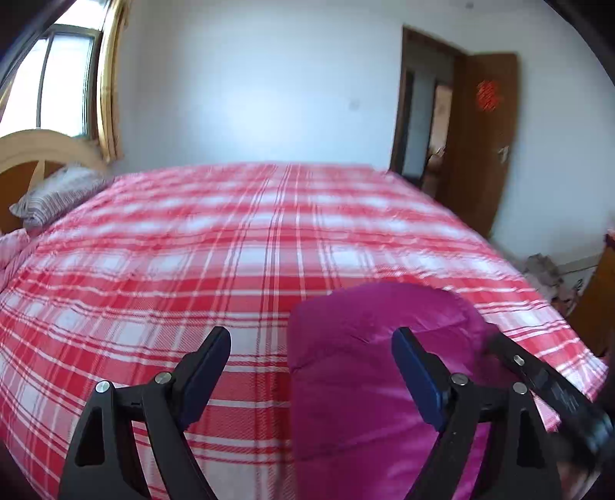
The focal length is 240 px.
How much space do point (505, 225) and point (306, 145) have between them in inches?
77.13

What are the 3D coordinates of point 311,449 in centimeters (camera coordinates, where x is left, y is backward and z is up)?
(-0.1, -15.1, -15.0)

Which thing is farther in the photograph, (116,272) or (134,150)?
(134,150)

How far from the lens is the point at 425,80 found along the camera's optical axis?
2744mm

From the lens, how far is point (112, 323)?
0.822ft

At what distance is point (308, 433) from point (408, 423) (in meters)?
0.085

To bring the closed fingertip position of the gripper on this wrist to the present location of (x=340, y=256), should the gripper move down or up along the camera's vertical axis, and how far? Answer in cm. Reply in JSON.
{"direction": "up", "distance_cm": 5.0}

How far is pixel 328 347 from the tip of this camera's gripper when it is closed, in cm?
10.2

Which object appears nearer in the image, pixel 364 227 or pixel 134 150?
pixel 364 227

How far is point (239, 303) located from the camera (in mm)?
314

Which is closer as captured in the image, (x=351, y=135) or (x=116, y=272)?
(x=116, y=272)

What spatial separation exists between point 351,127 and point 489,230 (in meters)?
1.586

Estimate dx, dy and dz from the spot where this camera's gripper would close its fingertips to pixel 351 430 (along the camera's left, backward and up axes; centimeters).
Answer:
(-3.4, -2.6, -10.0)

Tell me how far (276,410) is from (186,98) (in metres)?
2.274

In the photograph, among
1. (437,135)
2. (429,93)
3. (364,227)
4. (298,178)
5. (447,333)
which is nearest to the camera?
(447,333)

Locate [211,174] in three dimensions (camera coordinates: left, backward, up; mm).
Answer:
(445, -945, 409)

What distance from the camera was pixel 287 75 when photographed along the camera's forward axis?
1.523 meters

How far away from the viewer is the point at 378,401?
6.79 inches

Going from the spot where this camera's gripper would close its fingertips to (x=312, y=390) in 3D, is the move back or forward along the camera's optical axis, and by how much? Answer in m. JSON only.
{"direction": "forward", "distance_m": 0.062}

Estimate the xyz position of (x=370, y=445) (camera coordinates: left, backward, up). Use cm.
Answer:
(-4.9, -14.5, -14.4)

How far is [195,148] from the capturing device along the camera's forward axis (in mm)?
1744

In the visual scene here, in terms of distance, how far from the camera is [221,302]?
1.030 ft

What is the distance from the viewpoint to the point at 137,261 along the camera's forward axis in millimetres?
379

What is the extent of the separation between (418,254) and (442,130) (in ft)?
14.130

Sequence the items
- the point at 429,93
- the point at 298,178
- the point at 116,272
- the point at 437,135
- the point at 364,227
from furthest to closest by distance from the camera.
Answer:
the point at 437,135 → the point at 429,93 → the point at 298,178 → the point at 364,227 → the point at 116,272

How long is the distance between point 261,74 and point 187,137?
33.38 inches

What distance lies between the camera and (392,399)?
172 mm
